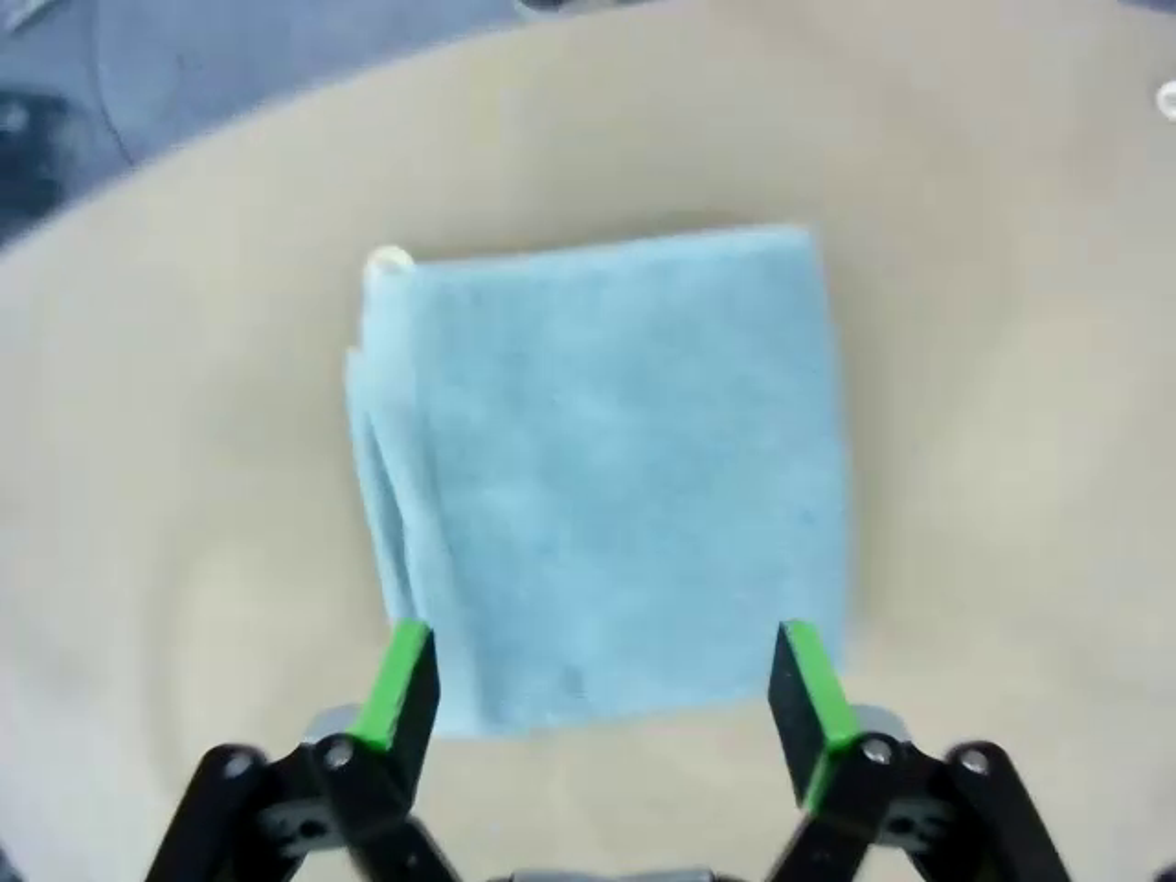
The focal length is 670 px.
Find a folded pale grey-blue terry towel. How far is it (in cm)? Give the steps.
Location: (607, 469)
Edge pixels: (364, 509), (846, 452)
Size in the image = sqrt((846 - 364)^2 + (509 - 452)^2) = 485 px
Physical size: about 19.4 cm
Depth = focal length * physical size / size in the image = 670 * 19.4 / 485 = 26.8 cm
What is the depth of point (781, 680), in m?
0.126
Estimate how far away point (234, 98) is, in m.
1.053
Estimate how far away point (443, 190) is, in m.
0.238
